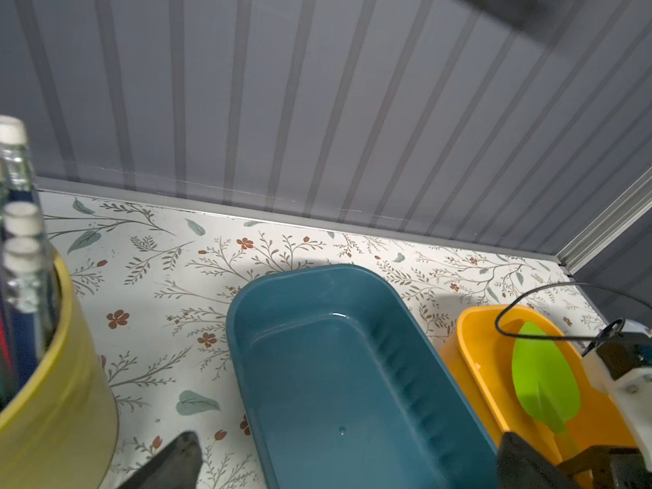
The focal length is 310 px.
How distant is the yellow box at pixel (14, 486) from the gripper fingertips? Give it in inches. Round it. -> approx. 4 in
